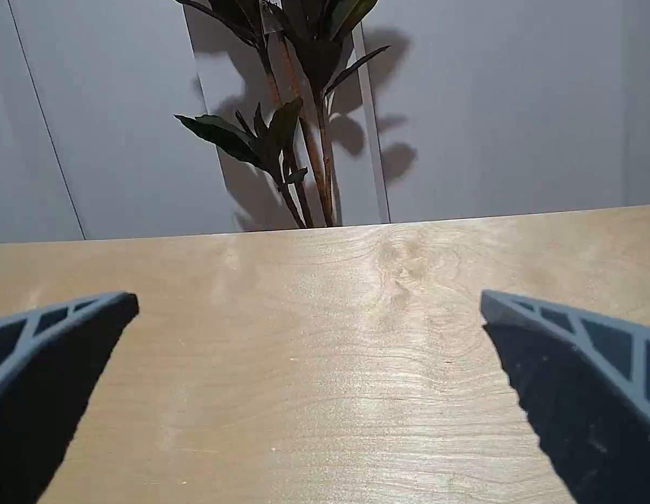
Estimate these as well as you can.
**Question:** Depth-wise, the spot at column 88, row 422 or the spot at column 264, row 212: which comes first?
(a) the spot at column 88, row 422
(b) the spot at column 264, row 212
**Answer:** (a)

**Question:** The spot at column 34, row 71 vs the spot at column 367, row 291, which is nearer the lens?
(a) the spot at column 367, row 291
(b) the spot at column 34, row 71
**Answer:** (a)

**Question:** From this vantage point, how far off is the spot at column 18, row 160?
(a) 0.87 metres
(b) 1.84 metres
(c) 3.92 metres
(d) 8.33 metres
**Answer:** (b)

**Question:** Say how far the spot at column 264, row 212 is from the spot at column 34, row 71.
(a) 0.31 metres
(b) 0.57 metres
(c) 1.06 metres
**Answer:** (c)

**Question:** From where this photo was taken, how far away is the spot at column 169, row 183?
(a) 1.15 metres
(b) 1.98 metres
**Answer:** (b)

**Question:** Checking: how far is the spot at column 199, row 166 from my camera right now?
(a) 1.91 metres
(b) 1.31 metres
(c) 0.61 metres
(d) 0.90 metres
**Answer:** (a)

